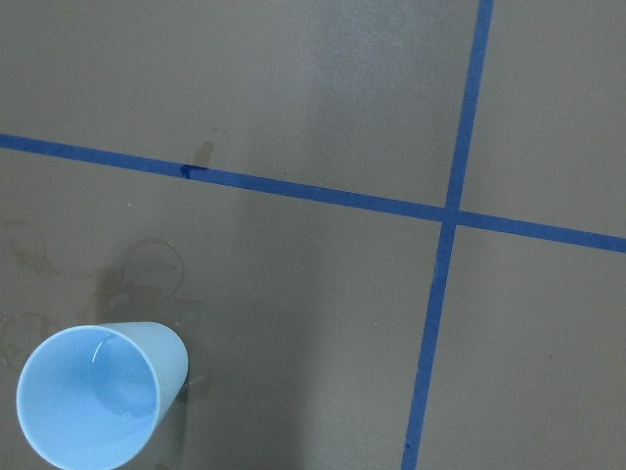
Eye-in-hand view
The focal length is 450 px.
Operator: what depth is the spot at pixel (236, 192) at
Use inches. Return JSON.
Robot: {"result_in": 12.5}
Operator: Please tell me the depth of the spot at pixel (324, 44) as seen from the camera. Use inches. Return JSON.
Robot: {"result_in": 12.6}
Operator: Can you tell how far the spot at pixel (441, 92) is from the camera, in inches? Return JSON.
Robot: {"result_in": 12.4}
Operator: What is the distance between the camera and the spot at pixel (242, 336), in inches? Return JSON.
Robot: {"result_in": 12.4}
